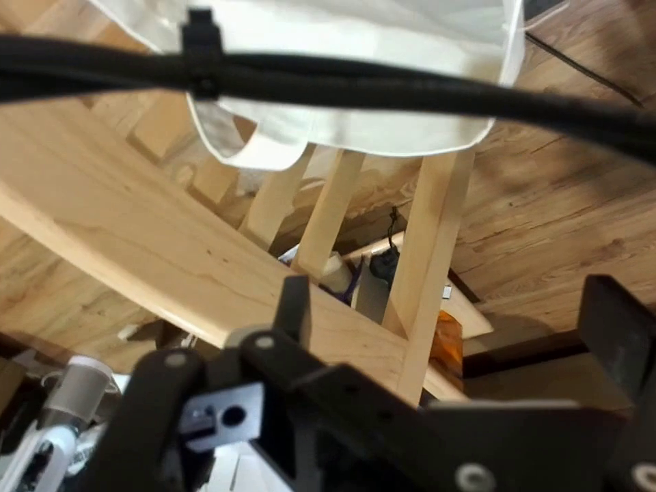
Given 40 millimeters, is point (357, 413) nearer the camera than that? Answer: no
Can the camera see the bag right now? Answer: yes
